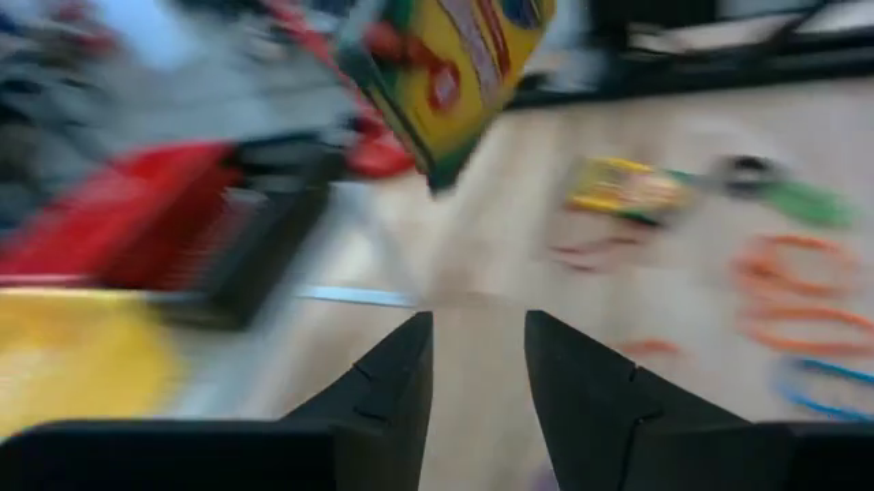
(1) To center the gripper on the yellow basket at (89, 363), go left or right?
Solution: Left.
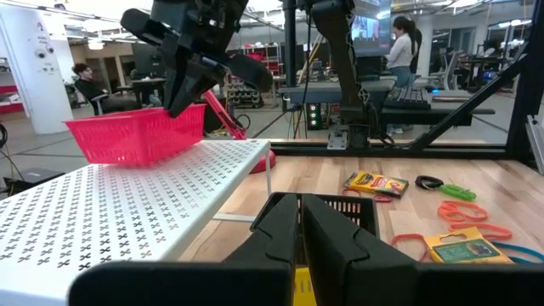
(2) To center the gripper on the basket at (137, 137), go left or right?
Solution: Left.
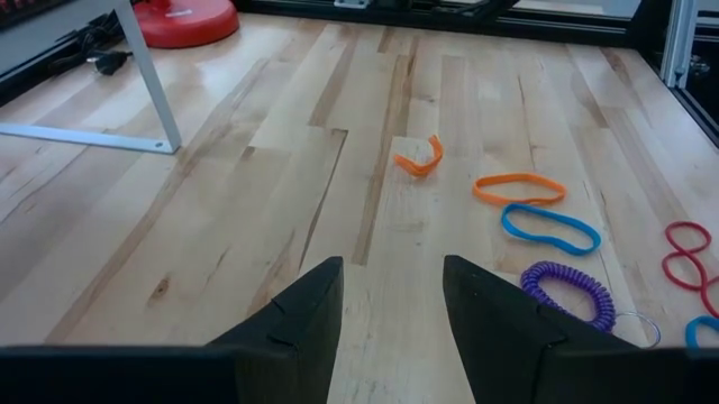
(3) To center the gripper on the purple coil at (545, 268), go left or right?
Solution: Right.
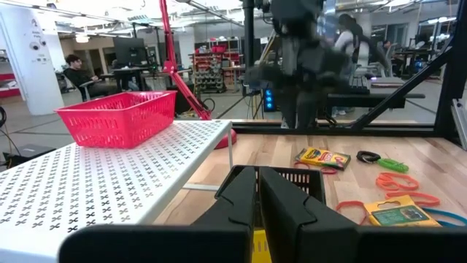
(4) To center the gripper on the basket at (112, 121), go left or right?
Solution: Left.
